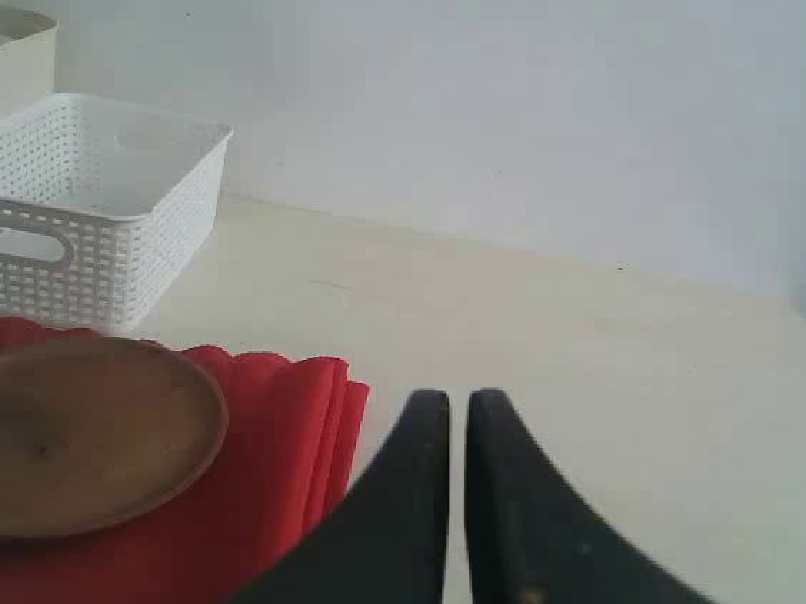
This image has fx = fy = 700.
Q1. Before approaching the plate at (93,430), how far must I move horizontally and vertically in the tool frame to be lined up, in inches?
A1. Left by 7.2 inches / down by 5.7 inches

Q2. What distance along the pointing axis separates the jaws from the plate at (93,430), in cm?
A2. 21.1 centimeters

